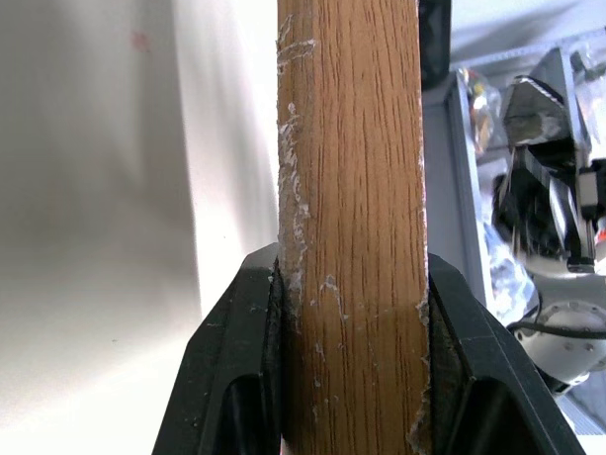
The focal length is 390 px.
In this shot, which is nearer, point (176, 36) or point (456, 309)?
point (456, 309)

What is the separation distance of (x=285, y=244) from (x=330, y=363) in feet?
0.075

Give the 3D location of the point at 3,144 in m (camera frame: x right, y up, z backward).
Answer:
(-0.066, 0.018, -0.085)

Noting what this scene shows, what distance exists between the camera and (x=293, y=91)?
7.6 centimetres

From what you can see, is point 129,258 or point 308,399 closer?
point 308,399

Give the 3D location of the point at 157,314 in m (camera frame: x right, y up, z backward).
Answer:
(-0.050, -0.030, -0.133)

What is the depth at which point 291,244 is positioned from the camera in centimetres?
7.3

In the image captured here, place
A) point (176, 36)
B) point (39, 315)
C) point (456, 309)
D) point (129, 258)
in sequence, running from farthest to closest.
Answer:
1. point (176, 36)
2. point (129, 258)
3. point (39, 315)
4. point (456, 309)

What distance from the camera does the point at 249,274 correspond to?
78mm

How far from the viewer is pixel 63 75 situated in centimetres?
10.3

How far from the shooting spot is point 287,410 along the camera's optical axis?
7.0cm

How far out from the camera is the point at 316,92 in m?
0.073

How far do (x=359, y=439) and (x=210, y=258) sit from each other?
0.123m

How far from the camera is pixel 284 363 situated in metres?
0.072

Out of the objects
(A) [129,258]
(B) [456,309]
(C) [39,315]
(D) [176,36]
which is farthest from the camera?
(D) [176,36]

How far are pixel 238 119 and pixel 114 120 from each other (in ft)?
0.378

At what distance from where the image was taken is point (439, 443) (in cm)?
6.3

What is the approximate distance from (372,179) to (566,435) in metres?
0.047

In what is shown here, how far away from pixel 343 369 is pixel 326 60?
5.7 centimetres

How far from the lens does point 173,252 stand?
14.7cm

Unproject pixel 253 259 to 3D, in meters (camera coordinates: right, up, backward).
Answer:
(-0.011, -0.007, -0.086)

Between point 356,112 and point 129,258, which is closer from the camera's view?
point 356,112

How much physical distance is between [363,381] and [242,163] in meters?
0.183
